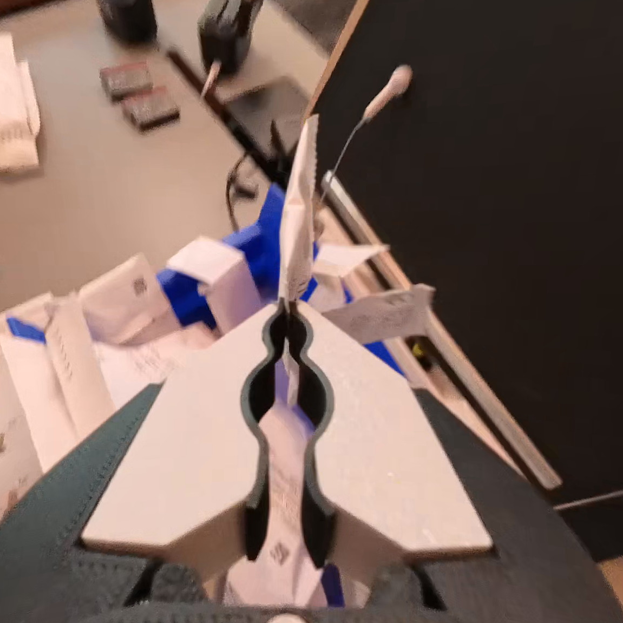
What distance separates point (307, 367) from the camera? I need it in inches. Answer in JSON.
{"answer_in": 4.0}
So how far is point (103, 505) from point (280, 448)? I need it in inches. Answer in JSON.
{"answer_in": 10.1}
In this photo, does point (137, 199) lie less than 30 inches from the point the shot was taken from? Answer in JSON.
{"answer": true}
